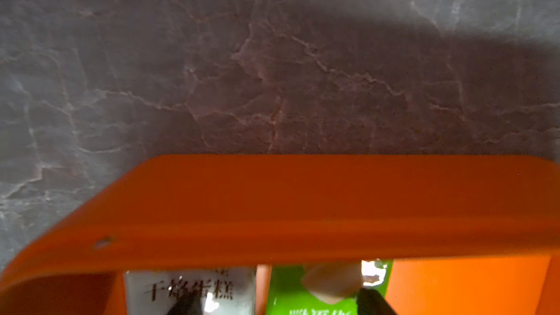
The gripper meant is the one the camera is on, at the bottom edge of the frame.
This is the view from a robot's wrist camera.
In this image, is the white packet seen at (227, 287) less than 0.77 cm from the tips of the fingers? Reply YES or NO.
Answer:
NO
